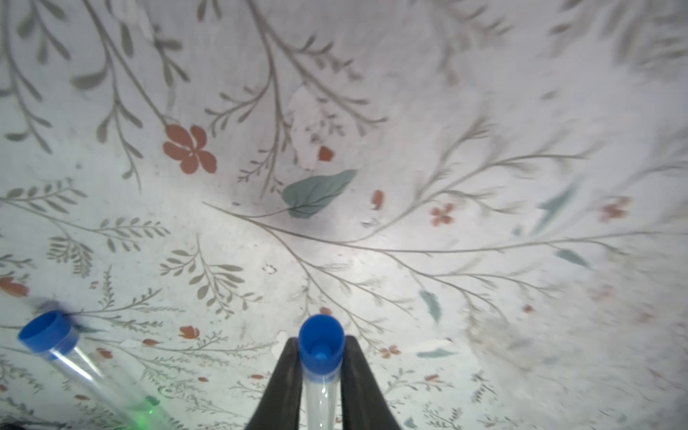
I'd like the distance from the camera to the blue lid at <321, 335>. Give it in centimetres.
around 8.3 centimetres
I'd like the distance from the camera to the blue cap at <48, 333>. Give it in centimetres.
around 11.7 centimetres
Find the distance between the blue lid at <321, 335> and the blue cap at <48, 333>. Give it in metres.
around 0.138 metres
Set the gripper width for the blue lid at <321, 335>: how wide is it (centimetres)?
around 1.5 centimetres
